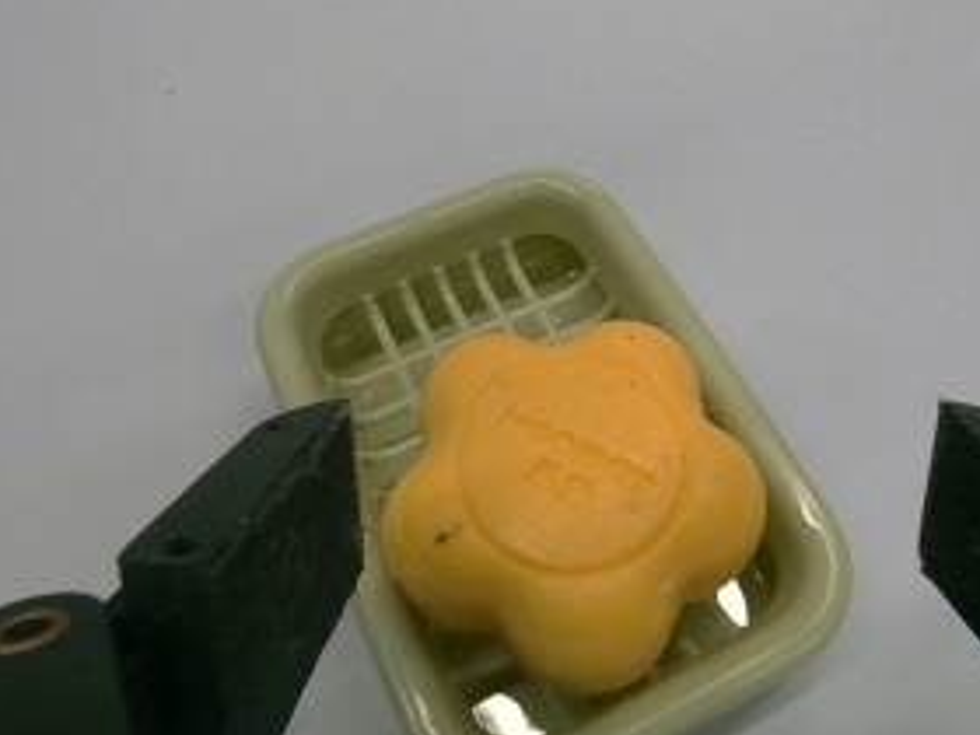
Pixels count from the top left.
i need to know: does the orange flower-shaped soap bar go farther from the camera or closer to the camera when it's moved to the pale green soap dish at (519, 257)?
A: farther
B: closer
A
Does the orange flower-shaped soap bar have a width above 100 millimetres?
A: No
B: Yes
A
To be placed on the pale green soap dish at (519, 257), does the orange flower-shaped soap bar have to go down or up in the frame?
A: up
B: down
A
